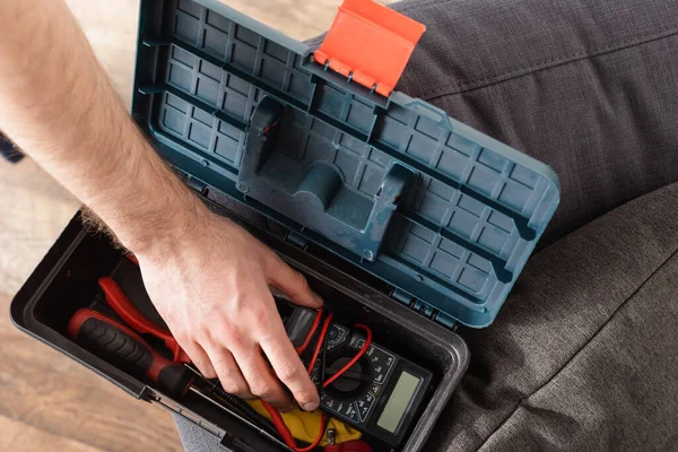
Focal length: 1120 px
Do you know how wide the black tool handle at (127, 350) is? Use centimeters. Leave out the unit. 3.0
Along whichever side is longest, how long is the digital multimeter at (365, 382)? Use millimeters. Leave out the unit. 131
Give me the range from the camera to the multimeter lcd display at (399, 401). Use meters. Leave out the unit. 0.907
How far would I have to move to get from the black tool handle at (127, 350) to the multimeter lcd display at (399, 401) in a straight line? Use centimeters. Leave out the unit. 22.7
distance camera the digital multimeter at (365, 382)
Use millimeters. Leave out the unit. 917
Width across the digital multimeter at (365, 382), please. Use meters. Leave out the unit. 0.070
